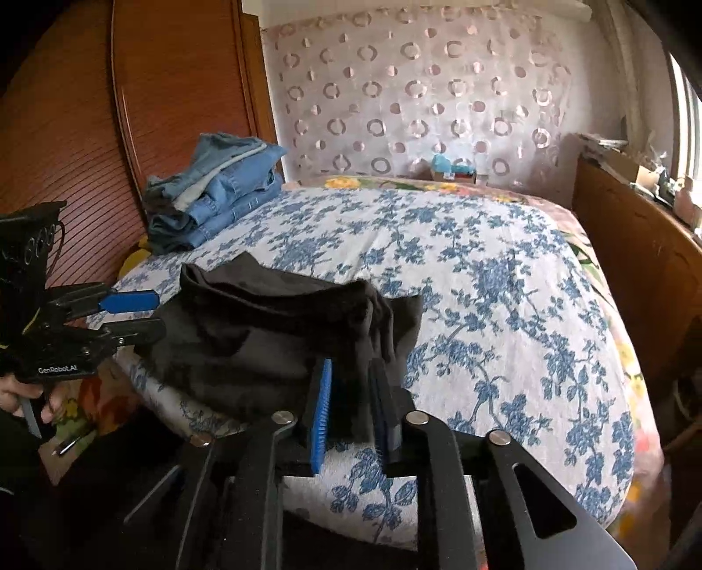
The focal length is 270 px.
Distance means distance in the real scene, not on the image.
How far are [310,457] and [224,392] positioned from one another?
12.1 cm

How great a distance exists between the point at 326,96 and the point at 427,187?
119.5 centimetres

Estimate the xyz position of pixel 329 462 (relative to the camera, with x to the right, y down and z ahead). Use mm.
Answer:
(-13, 95, 140)

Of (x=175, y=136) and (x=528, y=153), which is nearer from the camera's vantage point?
(x=175, y=136)

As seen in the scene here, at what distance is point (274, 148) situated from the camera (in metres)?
0.472

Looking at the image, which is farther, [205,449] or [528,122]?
[528,122]

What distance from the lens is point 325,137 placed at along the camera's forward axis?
6.096 ft

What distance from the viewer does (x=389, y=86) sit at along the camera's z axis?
144.5 cm

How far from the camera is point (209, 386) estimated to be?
0.162 metres

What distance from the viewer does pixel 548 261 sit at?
26.8cm

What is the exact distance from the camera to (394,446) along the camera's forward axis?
0.069m

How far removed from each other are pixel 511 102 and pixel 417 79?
0.664 meters

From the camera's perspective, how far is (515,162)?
4.780ft

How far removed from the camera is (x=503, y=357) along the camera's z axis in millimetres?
177

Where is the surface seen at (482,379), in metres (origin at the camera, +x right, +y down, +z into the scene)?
(0.090, 0.054, 0.166)

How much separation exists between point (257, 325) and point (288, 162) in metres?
2.326

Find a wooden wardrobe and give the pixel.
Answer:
[88,132]

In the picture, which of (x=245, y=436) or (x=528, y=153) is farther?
(x=528, y=153)
